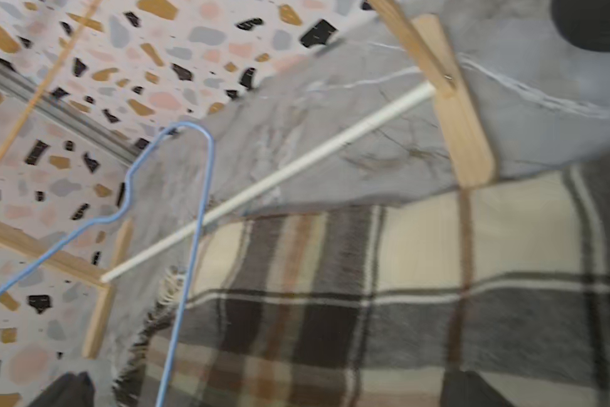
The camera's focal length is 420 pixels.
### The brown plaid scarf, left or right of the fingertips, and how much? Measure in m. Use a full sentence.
The TCP must translate sideways to align with the brown plaid scarf, by 0.158 m right.

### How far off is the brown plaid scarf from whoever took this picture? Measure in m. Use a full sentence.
The brown plaid scarf is at a depth of 0.221 m.

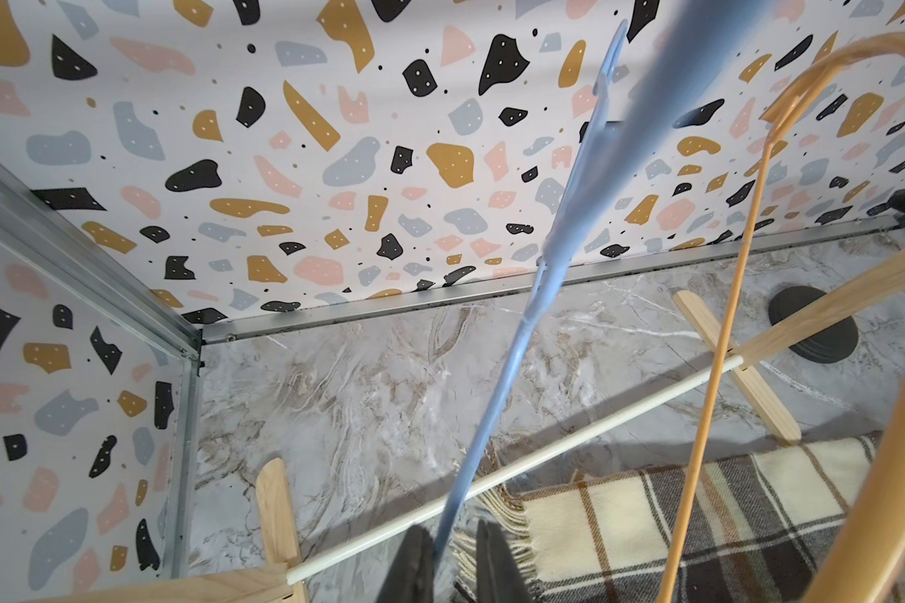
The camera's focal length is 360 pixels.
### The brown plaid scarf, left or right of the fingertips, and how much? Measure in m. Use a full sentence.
The TCP must translate sideways to align with the brown plaid scarf, by 0.133 m right.

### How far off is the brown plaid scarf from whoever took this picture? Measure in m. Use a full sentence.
The brown plaid scarf is at a depth of 0.361 m.

